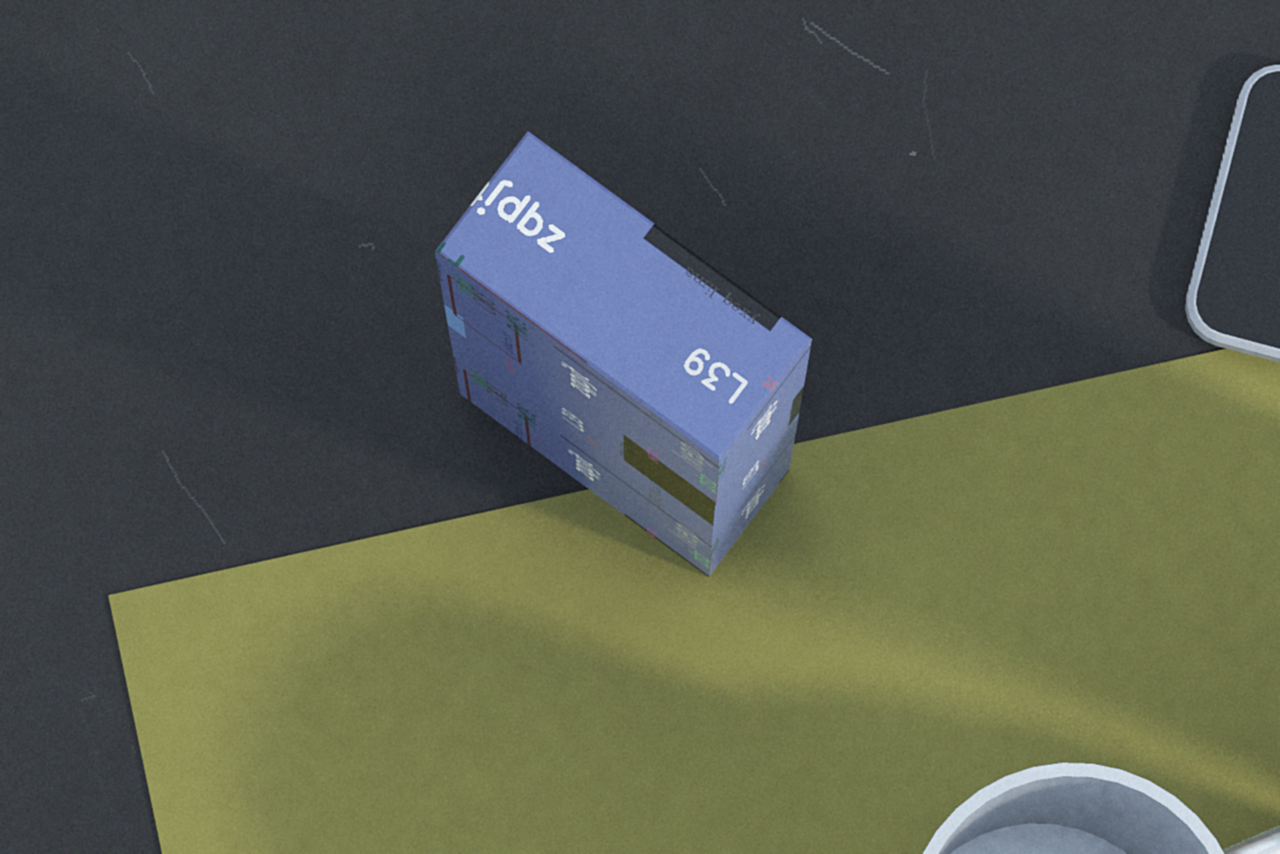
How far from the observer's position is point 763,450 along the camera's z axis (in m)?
1.249

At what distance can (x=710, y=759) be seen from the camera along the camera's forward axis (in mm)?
1336

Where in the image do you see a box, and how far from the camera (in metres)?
(621, 353), 1.175 metres

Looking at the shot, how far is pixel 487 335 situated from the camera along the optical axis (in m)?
1.236

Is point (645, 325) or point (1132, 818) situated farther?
point (1132, 818)

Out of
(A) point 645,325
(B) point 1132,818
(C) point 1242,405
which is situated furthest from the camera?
(C) point 1242,405

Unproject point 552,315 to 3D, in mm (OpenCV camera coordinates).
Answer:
(-19, -25, 1177)

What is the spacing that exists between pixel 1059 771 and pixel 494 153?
0.807ft

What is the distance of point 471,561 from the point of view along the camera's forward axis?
134.5 cm

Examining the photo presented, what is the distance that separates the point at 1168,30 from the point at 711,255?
5.22 inches

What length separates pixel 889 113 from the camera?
4.483 feet

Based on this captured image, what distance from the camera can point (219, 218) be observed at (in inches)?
53.60

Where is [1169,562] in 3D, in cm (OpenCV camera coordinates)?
(13.4, 3.4, 134.5)

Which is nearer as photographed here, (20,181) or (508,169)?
(508,169)

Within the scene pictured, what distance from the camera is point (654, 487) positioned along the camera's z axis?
1270 mm

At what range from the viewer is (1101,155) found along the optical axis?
136.5 cm

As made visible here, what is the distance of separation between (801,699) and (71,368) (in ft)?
0.672
